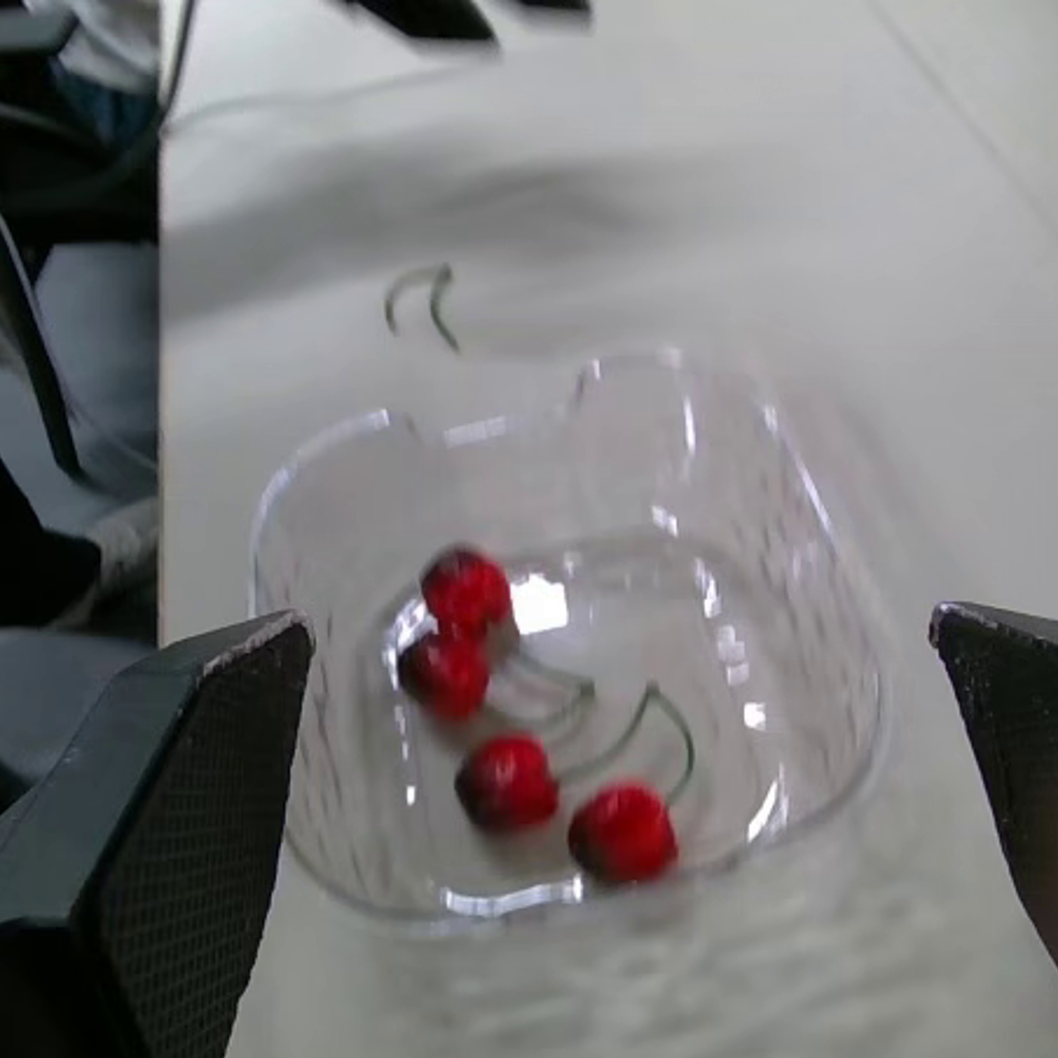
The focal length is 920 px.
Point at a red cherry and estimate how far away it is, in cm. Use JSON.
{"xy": [504, 785], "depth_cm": 27.4}
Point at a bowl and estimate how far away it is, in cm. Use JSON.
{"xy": [649, 513], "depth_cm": 33.7}
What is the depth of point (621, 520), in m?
0.337
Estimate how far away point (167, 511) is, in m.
0.370
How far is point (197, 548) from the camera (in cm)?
35.7
